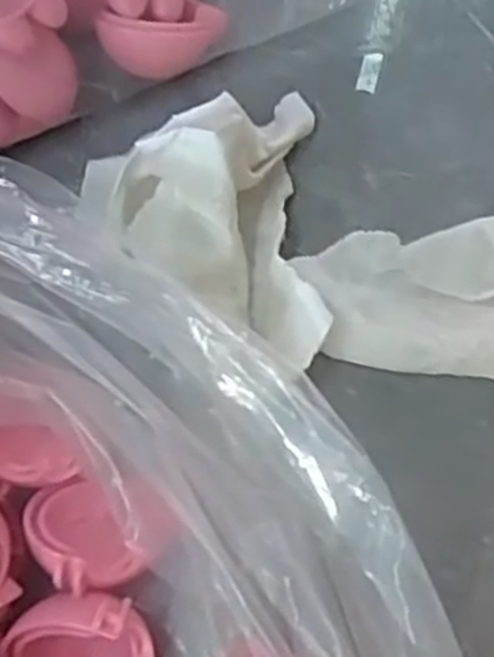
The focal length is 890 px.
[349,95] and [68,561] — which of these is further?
[349,95]

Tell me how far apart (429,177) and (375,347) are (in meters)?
0.052

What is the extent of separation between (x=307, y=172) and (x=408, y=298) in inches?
1.79

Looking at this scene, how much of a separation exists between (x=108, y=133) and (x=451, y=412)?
11.8 centimetres

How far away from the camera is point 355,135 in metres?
0.233

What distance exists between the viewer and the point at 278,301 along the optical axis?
209 mm

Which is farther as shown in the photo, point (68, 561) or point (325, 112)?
point (325, 112)

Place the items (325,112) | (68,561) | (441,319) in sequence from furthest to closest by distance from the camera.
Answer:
1. (325,112)
2. (441,319)
3. (68,561)

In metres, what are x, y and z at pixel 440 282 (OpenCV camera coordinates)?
(0.048, -0.011, 0.214)

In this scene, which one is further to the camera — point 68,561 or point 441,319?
point 441,319

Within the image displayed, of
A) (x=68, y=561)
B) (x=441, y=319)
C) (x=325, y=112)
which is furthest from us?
(x=325, y=112)

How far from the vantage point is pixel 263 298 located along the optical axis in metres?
0.217

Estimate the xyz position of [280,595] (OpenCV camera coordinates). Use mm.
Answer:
(7, 50, 172)

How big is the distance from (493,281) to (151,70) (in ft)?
0.341

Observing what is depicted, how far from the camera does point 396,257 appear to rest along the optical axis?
0.217m

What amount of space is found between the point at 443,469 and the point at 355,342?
0.116 feet

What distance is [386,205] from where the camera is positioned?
226 millimetres

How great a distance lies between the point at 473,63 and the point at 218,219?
3.51 inches

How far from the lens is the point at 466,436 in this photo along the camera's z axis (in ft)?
0.674

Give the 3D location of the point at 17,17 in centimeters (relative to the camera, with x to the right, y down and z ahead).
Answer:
(-5.3, -7.3, 20.8)

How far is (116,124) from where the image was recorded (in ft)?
0.797

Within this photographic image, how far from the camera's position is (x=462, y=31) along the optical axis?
0.239 metres

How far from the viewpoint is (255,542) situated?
0.576ft
